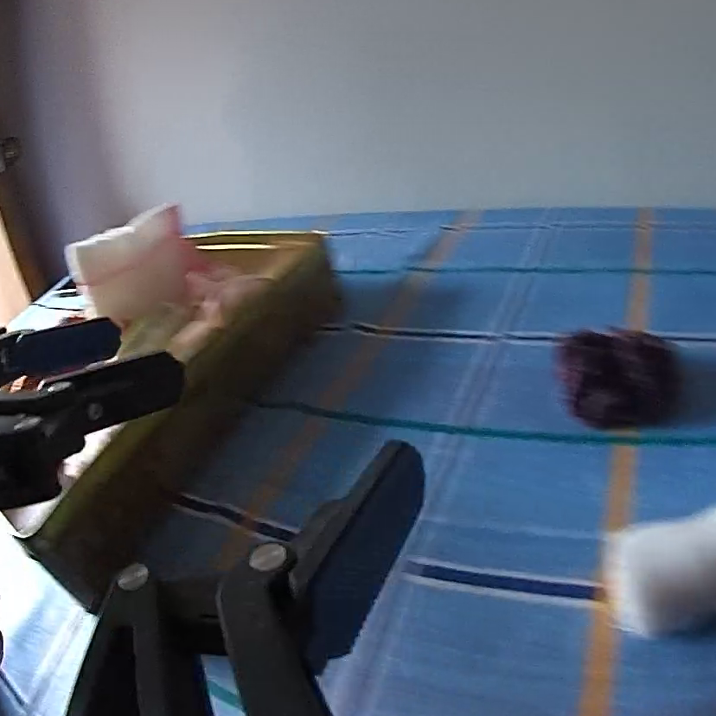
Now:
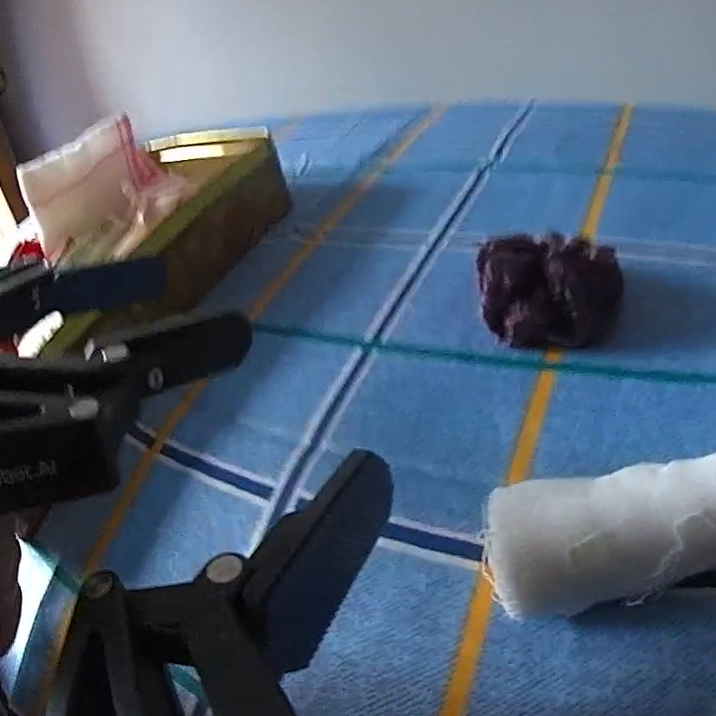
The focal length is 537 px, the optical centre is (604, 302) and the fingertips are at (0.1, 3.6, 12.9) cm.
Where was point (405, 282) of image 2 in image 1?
[480, 374]
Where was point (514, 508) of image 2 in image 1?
[639, 546]
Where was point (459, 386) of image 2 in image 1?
[552, 461]
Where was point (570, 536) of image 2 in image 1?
[688, 562]
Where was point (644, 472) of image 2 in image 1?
out of view
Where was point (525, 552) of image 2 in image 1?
[651, 579]
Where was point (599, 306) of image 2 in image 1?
[663, 389]
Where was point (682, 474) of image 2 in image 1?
out of view
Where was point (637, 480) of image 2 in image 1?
out of view
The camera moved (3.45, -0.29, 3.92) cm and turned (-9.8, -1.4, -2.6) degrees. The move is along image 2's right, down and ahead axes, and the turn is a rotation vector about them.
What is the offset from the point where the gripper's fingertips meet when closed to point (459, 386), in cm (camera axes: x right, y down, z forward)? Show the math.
In image 1: (552, 461)
Lens distortion: small
With the camera's turn undone = (552, 461) rotated by (9.8, 1.4, 2.6) degrees = (562, 363)
Parallax in x = 562 - 459 = 103 px
Pixels from centre = 562 - 604 = -42 px
Depth = (focal length × move right - pixels from centre × move ahead) / parallax = (537 × 3.45 - (-42) × 3.92) / 103 = (1852.65 - (-164.64)) / 103 = 2017.29 / 103 = 19.6 cm
Right of the camera ≈ -5.5 cm
Down from the camera ≈ 3.1 cm
Offset = (right, down, depth) - fingertips = (-5.5, 3.1, 19.6) - (0.1, 3.6, 12.9) = (-5.6, -0.5, 6.7) cm
Is that point where the fingertips would close? no
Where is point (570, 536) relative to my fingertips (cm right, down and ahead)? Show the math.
In image 1: (688, 562)
Lens distortion: too large to triangulate
Depth ≈ 11.7 cm
Right of the camera ≈ -0.8 cm
Down from the camera ≈ 5.5 cm
Offset = (right, down, depth) - fingertips = (-0.8, 5.5, 11.7) - (0.1, 3.6, 12.9) = (-0.9, 1.9, -1.2) cm
Is that point where the fingertips would close? maybe
